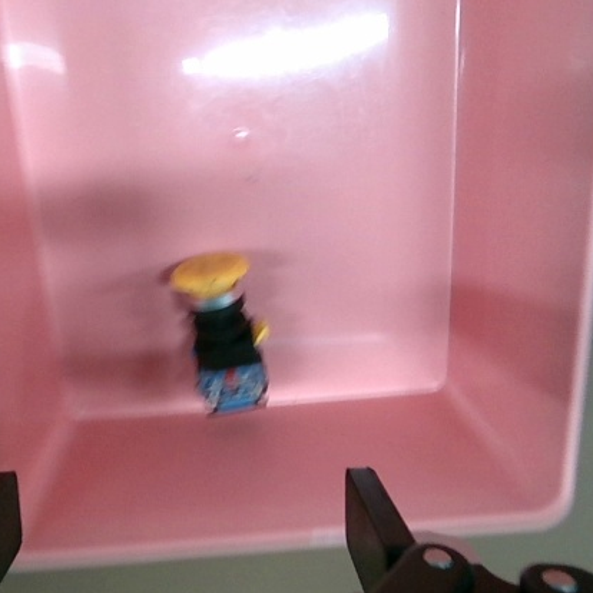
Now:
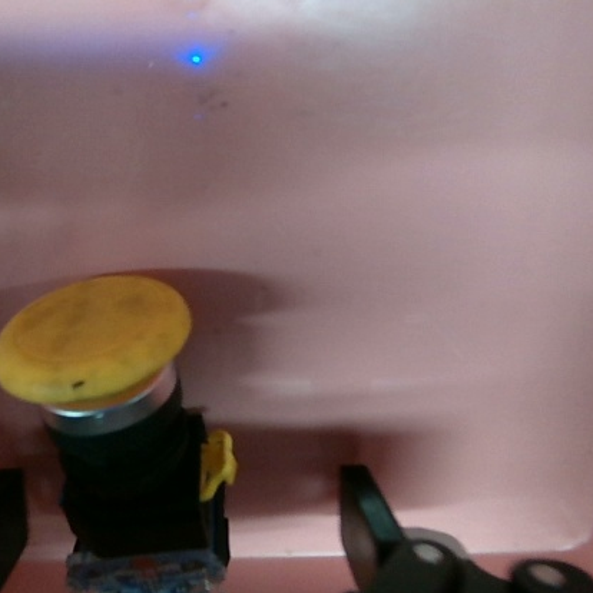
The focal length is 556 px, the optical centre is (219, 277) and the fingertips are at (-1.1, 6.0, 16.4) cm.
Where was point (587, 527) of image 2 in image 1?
[442, 376]
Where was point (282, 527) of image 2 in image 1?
[290, 387]
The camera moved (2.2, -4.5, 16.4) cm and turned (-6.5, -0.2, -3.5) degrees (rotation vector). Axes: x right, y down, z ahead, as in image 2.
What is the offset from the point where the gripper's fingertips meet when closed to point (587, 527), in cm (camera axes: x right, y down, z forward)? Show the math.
In image 1: (442, 376)
Lens distortion: small
Corrected for the turn = (442, 376) rotated by (6.5, 0.2, 3.5) degrees = (436, 325)
Shift in y = 325 − 527 = -202 px
Pixels from centre = 325 − 277 = 48 px
Depth = (focal length × move down − pixels from centre × move ahead) / shift = (556 × (-4.5) − 48 × 16.4) / (-202) = (-2502 − 787.2) / (-202) = -3289.2 / (-202) = 16.3 cm
Right of the camera = (x − centre x) × depth / focal length = (587 − 219) × 16.3 / 556 = 10.8 cm
Down from the camera = (y − centre y) × depth / focal length = (527 − 277) × 16.3 / 556 = 7.3 cm
From the fingertips = (right, down, depth) − fingertips = (10.8, 7.3, 16.3) − (-1.1, 6.0, 16.4) = (11.9, 1.3, -0.1) cm
Between the fingers? no
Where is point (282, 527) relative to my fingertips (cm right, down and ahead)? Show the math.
In image 1: (290, 387)
Lens distortion: small
Corrected for the turn = (290, 387) rotated by (6.5, 0.2, 3.5) degrees = (286, 327)
Shift in y = 327 − 527 = -200 px
Pixels from centre = 327 − 277 = 50 px
Depth = (focal length × move down − pixels from centre × move ahead) / shift = (556 × (-4.5) − 50 × 16.4) / (-200) = (-2502 − 820) / (-200) = -3322 / (-200) = 16.6 cm
Right of the camera = (x − centre x) × depth / focal length = (282 − 219) × 16.6 / 556 = 1.9 cm
Down from the camera = (y − centre y) × depth / focal length = (527 − 277) × 16.6 / 556 = 7.5 cm
From the fingertips = (right, down, depth) − fingertips = (1.9, 7.5, 16.6) − (-1.1, 6.0, 16.4) = (3.0, 1.5, 0.2) cm
Between the fingers? maybe
